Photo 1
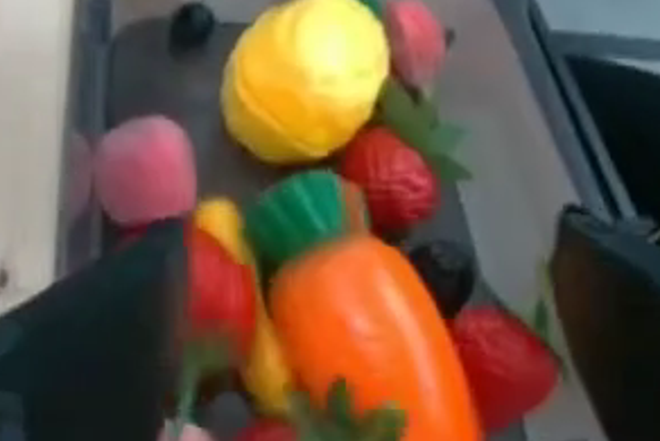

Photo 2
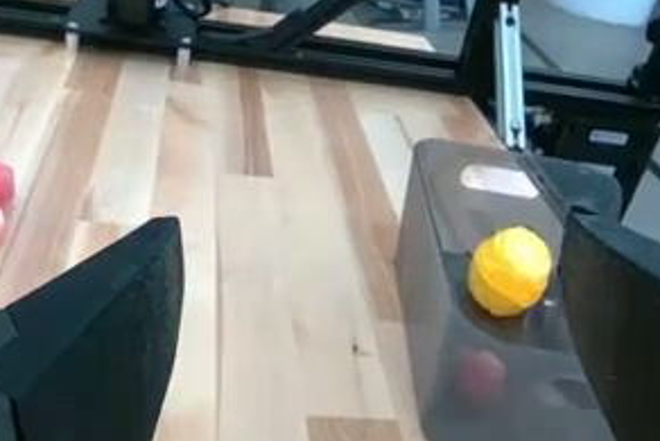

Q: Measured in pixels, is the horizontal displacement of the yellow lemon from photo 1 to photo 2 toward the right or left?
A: Right
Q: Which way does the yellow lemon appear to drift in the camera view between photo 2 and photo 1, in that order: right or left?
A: Left
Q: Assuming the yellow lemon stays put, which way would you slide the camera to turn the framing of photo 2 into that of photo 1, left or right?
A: Right
